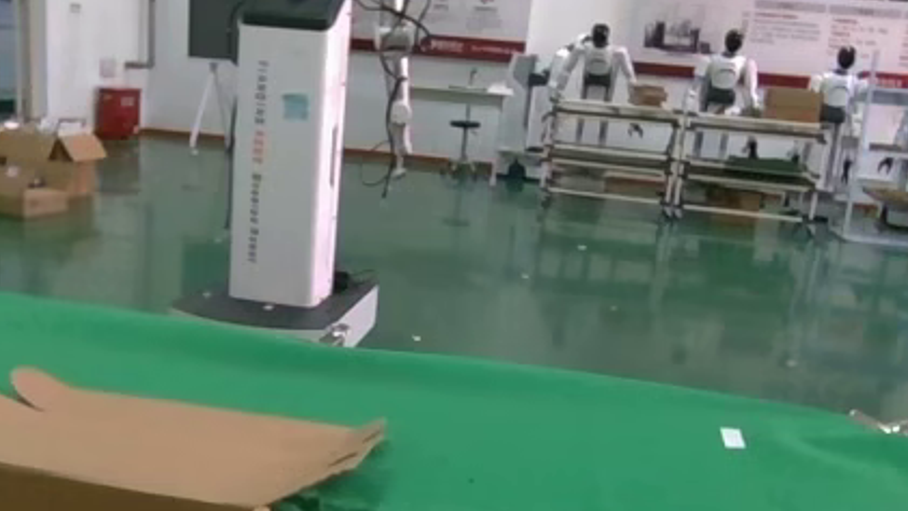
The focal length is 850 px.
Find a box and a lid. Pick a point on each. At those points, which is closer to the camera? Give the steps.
Box: at (786, 102), depth: about 580.0 cm
Lid: at (190, 451), depth: about 55.5 cm
Depths: 55.5 < 580.0
Answer: lid
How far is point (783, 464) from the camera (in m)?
0.653
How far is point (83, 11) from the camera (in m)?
6.532
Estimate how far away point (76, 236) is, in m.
4.333
